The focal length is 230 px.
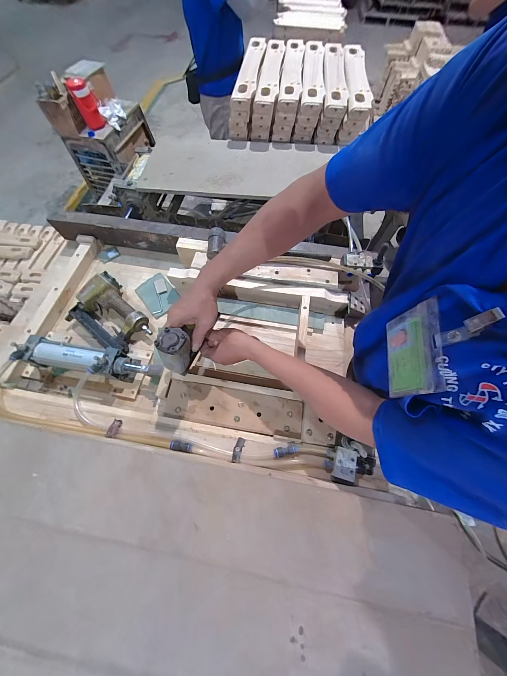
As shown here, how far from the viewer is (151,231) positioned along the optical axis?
678mm

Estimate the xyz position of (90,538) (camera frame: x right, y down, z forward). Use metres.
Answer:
(-0.229, 0.282, 0.328)

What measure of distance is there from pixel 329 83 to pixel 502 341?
102.5 centimetres

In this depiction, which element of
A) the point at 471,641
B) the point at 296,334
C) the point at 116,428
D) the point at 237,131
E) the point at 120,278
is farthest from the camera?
the point at 237,131

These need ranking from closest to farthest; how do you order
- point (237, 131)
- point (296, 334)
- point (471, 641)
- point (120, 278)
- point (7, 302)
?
1. point (471, 641)
2. point (296, 334)
3. point (120, 278)
4. point (237, 131)
5. point (7, 302)

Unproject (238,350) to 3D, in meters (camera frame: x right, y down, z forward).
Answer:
(-0.030, 0.024, 0.450)

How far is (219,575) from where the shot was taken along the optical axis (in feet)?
1.023

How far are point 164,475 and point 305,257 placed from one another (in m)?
0.554

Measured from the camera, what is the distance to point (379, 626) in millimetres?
291

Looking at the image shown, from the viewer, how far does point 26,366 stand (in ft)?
1.893

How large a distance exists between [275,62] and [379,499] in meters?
1.341

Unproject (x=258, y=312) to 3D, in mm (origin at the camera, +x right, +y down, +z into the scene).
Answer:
(13, -70, 636)

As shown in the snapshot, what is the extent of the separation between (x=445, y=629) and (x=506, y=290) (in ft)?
1.353

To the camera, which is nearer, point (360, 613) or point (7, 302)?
point (360, 613)

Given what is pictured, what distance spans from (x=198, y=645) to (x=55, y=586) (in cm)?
19.9

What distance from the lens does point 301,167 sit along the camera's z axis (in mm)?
767

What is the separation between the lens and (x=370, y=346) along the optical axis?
374 millimetres

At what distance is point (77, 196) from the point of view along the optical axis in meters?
1.975

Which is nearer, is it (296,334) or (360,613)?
(360,613)

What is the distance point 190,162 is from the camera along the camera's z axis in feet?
2.480

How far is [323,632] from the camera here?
0.290 metres

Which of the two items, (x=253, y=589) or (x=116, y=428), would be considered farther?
(x=116, y=428)

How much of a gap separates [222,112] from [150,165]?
82.2 centimetres
